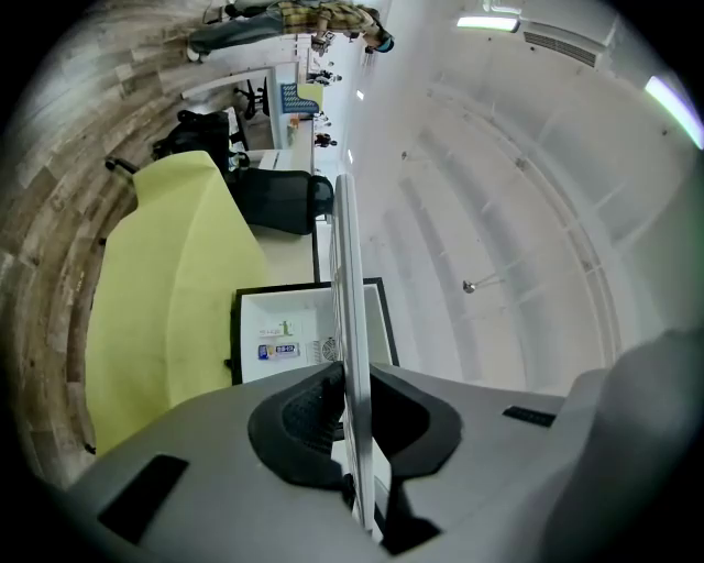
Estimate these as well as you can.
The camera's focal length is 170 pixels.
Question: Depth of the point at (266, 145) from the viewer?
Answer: That's 1.09m.

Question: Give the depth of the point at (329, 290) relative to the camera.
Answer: Looks like 0.51m.

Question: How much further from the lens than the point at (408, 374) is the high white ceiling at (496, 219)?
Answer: By about 1.29m.

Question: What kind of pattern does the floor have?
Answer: Wood-plank pattern

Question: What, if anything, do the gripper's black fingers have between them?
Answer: They have a thin, light grey or white flat panel between them.

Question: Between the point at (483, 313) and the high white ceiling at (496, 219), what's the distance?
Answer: Estimated: 1.05m.

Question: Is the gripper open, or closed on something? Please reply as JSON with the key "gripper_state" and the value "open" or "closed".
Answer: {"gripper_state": "closed"}

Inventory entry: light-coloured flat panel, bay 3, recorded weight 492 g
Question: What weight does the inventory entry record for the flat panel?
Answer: 492 g

